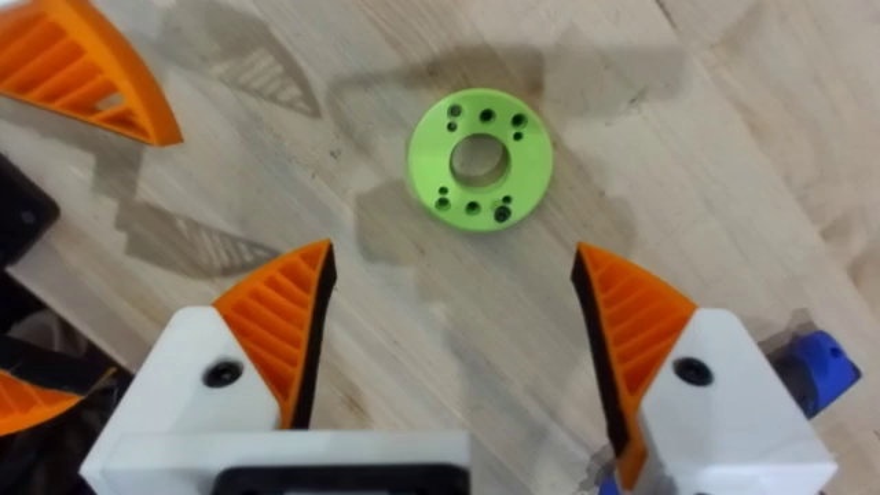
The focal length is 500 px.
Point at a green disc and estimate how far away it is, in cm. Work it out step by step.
Position in the image: (477, 206)
Edges: (409, 159), (552, 159)
Size in pixels = 552 - 409 = 143 px
True size: about 8.7 cm
Distance = focal length * true size / size in pixels = 500 * 8.7 / 143 = 30.4 cm
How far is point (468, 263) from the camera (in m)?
0.348
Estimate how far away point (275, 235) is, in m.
0.345
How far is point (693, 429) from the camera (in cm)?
10.1
